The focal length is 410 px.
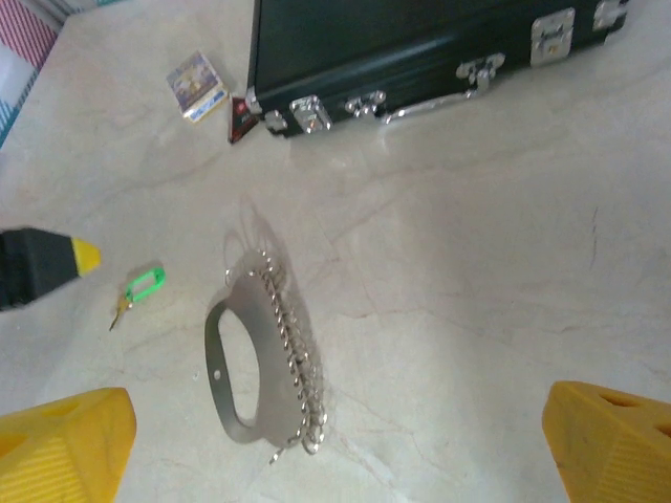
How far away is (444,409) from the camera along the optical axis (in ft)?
0.901

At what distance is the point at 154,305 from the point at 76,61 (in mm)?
507

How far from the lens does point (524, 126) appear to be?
0.325m

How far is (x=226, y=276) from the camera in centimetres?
38.4

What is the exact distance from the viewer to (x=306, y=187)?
386 mm

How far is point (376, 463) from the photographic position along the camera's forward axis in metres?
0.279

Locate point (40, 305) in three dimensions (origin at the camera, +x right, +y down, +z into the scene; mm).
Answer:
(-339, 61, 476)

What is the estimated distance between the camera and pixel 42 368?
0.437 metres

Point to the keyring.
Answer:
[271, 383]

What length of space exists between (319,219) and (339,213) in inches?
0.76

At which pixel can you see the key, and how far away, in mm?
[141, 284], 423 mm

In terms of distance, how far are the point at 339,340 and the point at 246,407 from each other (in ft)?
0.306

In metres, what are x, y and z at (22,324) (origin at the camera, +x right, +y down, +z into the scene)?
(-0.360, 0.083, 0.476)

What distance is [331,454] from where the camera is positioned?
29.1cm

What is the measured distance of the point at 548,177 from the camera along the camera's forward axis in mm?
303

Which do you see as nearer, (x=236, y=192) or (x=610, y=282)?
(x=610, y=282)

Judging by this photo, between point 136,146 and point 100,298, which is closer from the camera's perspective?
point 100,298

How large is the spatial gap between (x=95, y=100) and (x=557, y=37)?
0.591m

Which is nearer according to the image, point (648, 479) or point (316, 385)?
point (648, 479)
